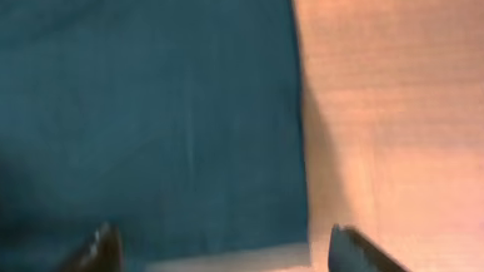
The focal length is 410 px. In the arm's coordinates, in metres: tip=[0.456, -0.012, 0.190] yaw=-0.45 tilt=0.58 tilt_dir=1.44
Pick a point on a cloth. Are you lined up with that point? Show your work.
Cloth: at (70, 84)
Where the gripper would land: (293, 176)
Gap right in the image ≈ -0.188 m
Gap up in the image ≈ 0.072 m
Image right, in the arm's axes = (cos(yaw), sin(yaw)) = (cos(-0.45), sin(-0.45)) = (0.900, -0.435)
Image up, in the arm's axes = (-sin(yaw), cos(yaw)) = (0.435, 0.900)
Move = gap right × image right + gap up × image up = -0.188 × (0.900, -0.435) + 0.072 × (0.435, 0.900) = (-0.138, 0.147) m
Target = tip + move = (0.456, -0.012) + (-0.138, 0.147) = (0.318, 0.135) m
Length of the move = √((-0.138)² + 0.147²) = 0.202 m
Lined up (within 0.02 m)? 0.202 ≥ 0.02, so no
